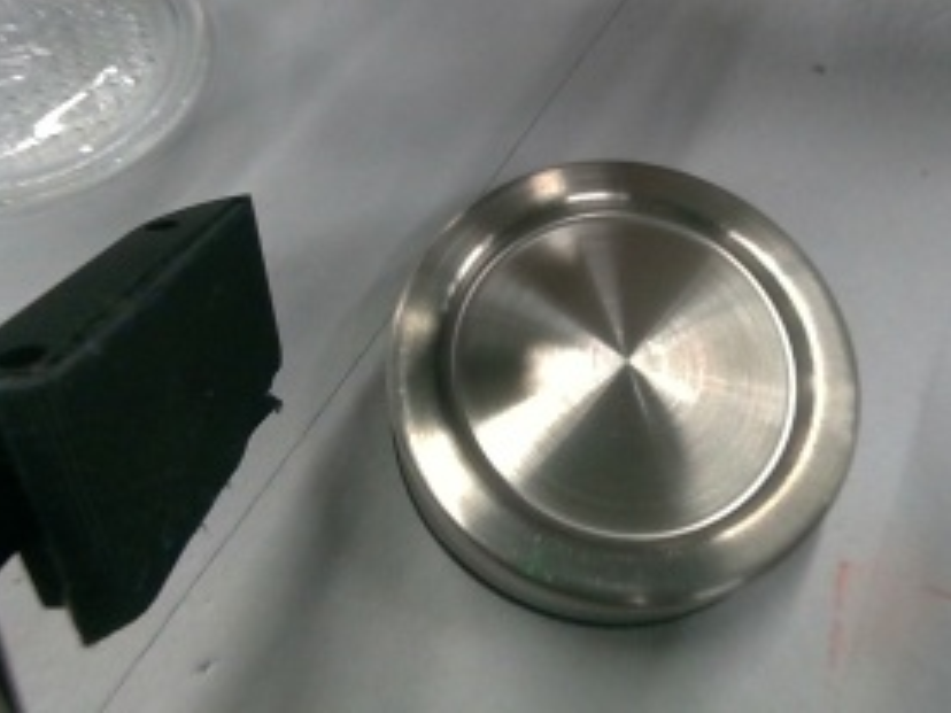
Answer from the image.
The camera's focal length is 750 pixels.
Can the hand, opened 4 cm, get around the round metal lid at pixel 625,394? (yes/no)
no
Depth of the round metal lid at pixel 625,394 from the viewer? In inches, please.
4.4
